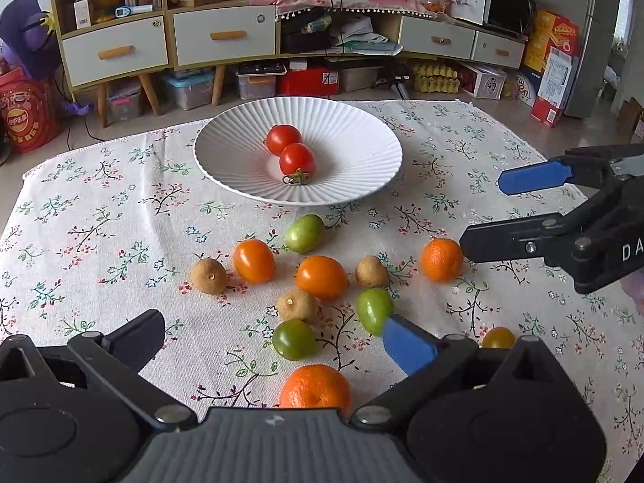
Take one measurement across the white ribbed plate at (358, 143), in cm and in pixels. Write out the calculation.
Physical span ~ 20.3 cm
Edge pixels: (193, 151), (403, 151)
Apparent span = 403 - 193 = 210 px
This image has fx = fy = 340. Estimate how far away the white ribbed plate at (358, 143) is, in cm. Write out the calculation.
Depth = focal length * physical span / apparent span = 340 * 20.3 / 210 = 32.9 cm
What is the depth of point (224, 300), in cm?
24.6
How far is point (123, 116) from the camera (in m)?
1.137
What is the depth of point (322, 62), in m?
1.216
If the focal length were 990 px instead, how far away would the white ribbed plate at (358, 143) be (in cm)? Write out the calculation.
Depth = focal length * physical span / apparent span = 990 * 20.3 / 210 = 95.7 cm
